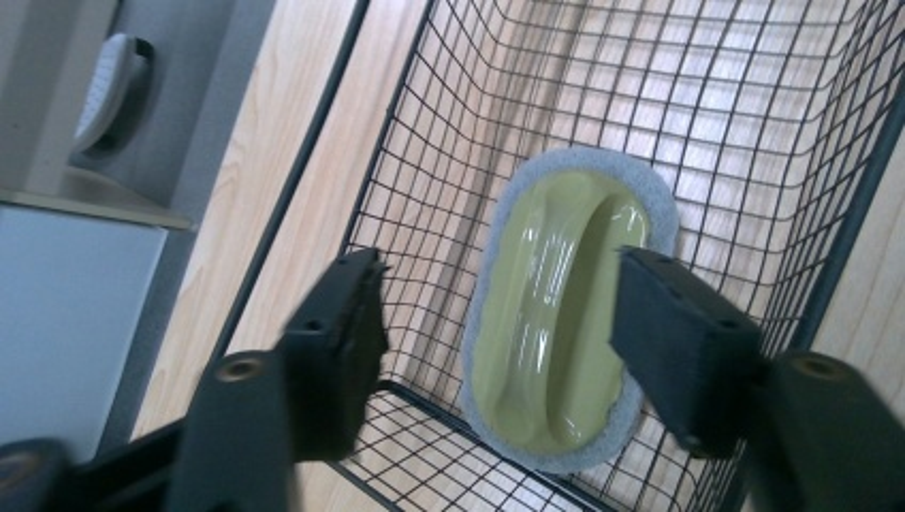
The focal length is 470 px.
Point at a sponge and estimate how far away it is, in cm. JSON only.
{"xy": [551, 391], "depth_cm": 17.9}
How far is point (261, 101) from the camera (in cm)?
33.4
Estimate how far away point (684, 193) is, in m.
0.199
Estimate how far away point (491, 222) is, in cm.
21.9
